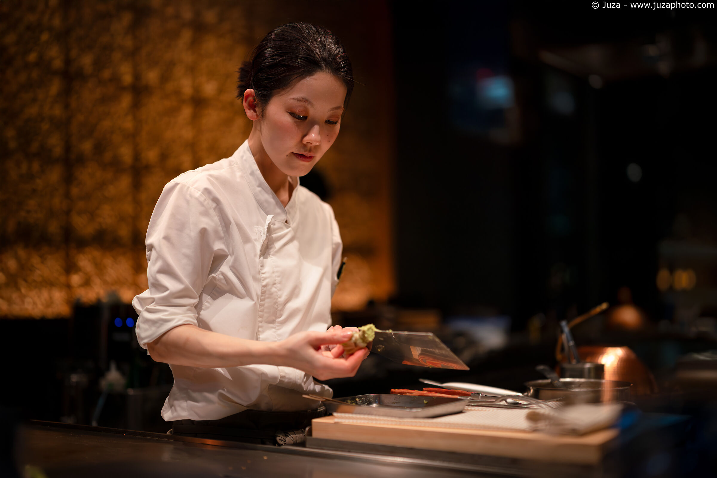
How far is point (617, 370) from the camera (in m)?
1.948
